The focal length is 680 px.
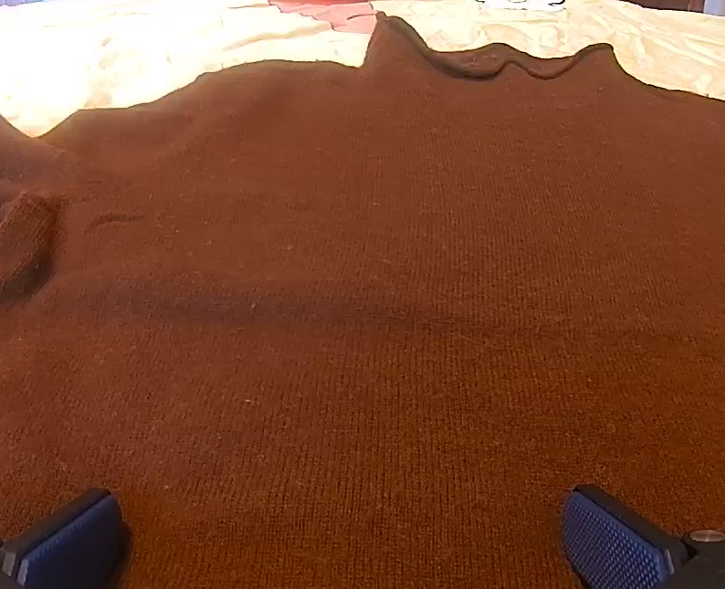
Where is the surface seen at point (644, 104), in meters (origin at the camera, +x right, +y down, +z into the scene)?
(0.166, -0.114, 0.370)

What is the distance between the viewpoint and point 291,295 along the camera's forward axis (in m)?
0.21

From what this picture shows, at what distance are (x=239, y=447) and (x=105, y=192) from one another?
14.2cm

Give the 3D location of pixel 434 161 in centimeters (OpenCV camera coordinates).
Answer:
(3.1, -5.7, 29.0)

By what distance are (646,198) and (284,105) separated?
0.18 meters

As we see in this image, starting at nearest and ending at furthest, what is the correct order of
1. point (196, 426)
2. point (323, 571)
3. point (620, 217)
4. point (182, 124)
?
point (323, 571)
point (196, 426)
point (620, 217)
point (182, 124)

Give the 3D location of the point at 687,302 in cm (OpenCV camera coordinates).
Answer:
(10.9, 0.2, 21.1)

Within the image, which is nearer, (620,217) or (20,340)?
(20,340)

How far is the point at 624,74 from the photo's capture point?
40.3cm

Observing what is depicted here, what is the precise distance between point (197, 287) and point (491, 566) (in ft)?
0.40

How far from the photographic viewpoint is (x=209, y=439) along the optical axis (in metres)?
0.16

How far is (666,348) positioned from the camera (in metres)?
0.19

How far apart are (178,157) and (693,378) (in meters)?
0.22

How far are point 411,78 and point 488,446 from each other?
261 millimetres

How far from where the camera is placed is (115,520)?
0.436 feet

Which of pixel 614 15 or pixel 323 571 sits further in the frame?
pixel 614 15

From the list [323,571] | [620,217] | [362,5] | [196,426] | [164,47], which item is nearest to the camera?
[323,571]

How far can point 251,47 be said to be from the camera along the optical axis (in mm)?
438

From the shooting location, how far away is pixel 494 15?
0.54 m

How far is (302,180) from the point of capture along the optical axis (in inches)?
10.68

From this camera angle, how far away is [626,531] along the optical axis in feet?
0.37

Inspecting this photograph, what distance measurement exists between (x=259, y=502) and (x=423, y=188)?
157 millimetres

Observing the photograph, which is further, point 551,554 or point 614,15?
point 614,15
